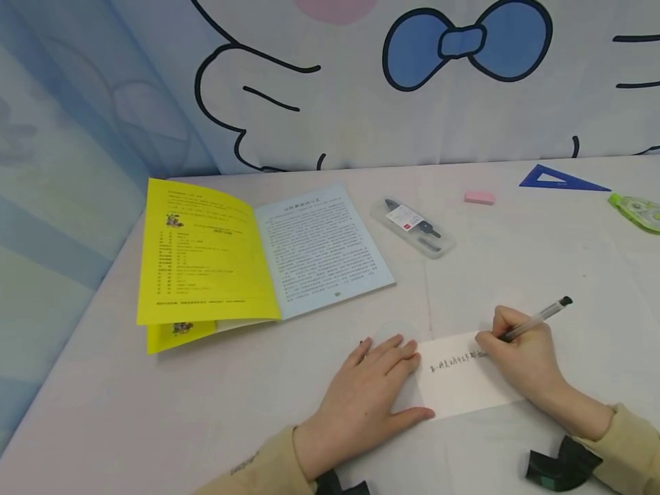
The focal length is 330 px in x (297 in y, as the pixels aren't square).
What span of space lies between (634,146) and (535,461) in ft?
1.844

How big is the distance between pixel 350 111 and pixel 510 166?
296 mm

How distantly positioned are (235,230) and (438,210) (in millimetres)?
307

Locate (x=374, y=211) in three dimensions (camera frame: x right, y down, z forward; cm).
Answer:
(7.2, -6.3, 52.6)

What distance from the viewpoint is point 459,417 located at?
337 millimetres

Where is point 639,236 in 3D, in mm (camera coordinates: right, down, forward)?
(433, -17, 424)

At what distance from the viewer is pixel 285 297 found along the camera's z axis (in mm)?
457

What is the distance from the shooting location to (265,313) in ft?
1.406

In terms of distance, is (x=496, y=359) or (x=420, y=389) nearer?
(x=496, y=359)

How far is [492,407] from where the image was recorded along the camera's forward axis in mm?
336

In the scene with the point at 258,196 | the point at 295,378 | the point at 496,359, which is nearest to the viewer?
the point at 496,359

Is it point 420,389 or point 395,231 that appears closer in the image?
point 420,389

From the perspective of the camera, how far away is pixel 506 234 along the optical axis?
469mm

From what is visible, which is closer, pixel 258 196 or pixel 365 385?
pixel 365 385

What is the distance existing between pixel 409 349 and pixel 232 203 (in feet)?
1.134

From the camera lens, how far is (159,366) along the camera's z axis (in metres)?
0.442

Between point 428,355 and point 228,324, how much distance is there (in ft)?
0.797

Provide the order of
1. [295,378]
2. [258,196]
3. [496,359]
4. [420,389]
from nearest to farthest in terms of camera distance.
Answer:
[496,359]
[420,389]
[295,378]
[258,196]

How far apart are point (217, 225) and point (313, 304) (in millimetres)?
177

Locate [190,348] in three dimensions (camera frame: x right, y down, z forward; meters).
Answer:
(-0.176, 0.143, 0.445)

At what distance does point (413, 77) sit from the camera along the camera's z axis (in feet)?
1.476

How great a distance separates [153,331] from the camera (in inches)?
16.59

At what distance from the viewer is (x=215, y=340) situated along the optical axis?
450mm
